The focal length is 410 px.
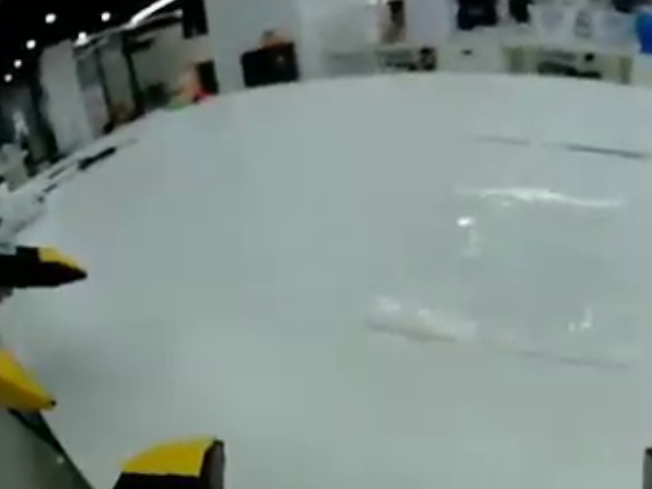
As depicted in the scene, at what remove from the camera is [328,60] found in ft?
8.697

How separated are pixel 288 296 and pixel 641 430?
0.252 metres

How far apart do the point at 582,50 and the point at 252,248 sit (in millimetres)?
2392

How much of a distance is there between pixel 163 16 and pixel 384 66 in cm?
326.8

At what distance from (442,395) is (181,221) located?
393mm

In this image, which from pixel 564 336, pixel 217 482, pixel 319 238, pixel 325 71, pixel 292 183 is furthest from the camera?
pixel 325 71

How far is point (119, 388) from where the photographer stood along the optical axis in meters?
0.256

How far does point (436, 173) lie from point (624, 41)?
93.20 inches

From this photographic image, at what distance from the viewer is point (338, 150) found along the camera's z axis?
1.945 ft

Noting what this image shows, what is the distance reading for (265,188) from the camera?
1.693 ft

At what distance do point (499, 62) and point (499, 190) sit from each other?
2.159 metres

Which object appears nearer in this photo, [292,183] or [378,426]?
[378,426]

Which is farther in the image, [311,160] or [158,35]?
[158,35]

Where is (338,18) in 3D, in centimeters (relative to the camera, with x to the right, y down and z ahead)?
(0.5, -163.4, 262.7)

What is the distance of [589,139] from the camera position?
18.76 inches

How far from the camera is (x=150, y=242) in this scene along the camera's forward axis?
45.5 centimetres

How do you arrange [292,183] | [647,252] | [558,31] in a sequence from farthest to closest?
[558,31] > [292,183] > [647,252]

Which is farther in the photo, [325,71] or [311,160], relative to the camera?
[325,71]

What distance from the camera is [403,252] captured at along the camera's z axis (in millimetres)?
324

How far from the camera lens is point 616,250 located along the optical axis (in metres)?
0.261

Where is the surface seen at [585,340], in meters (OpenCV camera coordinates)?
(0.151, 0.058, 0.199)

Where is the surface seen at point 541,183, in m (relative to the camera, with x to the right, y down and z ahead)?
(0.226, -0.067, 0.383)

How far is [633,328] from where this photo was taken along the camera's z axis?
19.3 centimetres
